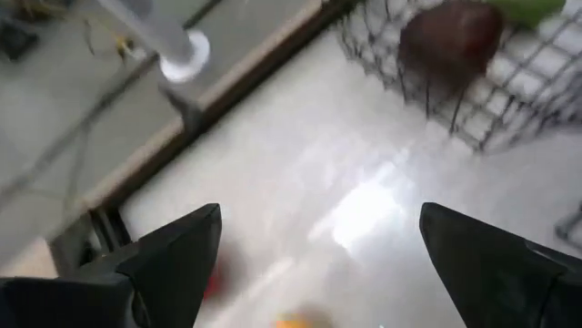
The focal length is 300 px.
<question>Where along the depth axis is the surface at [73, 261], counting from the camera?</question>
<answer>31.7 cm.</answer>
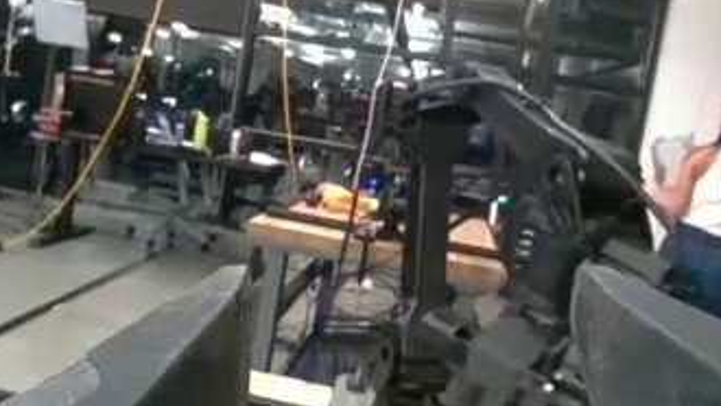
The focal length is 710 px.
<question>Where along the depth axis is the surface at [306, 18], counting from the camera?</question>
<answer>437.3 cm.</answer>
